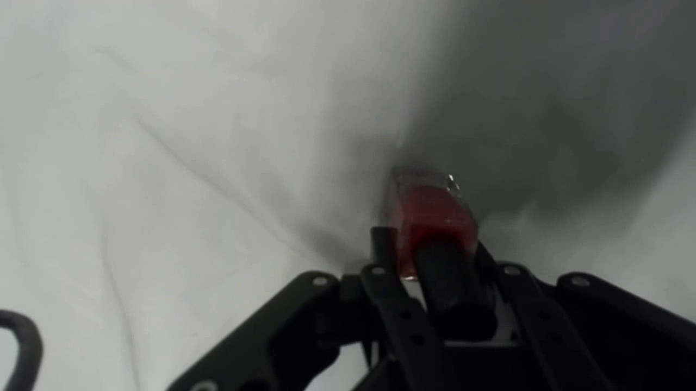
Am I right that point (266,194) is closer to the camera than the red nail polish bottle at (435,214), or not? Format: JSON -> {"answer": false}
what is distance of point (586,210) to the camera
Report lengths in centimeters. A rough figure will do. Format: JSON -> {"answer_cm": 17}
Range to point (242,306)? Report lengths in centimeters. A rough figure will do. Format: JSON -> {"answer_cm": 23}
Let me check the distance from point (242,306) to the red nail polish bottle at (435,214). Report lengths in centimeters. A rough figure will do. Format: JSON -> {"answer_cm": 14}
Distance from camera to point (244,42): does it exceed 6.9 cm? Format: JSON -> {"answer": true}
